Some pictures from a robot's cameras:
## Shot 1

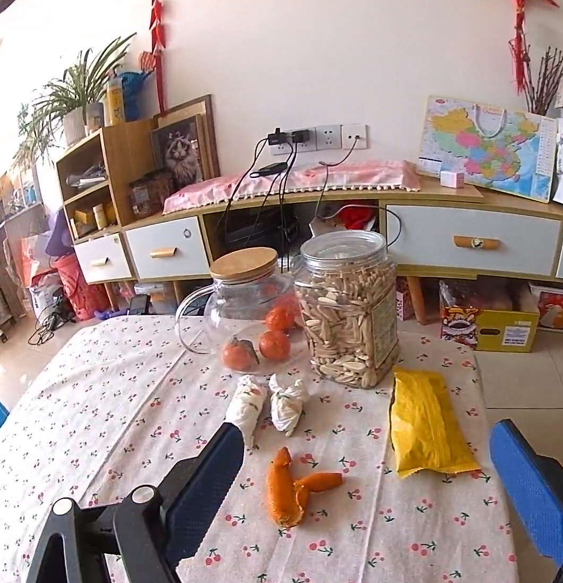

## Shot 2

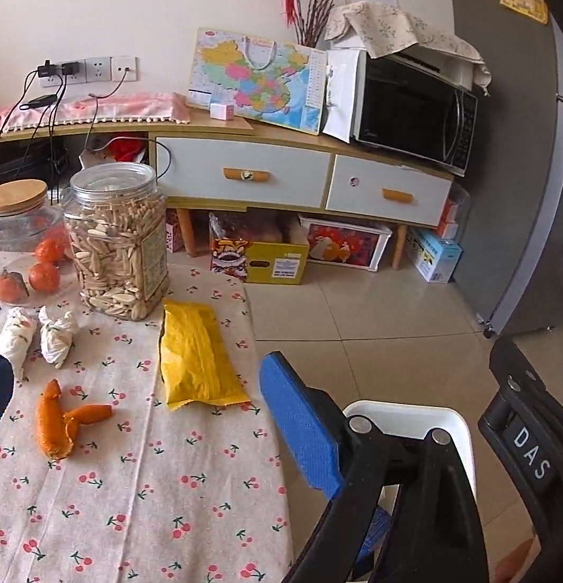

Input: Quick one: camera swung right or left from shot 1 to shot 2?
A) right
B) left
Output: A
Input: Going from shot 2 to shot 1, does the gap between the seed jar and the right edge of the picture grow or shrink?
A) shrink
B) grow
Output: A
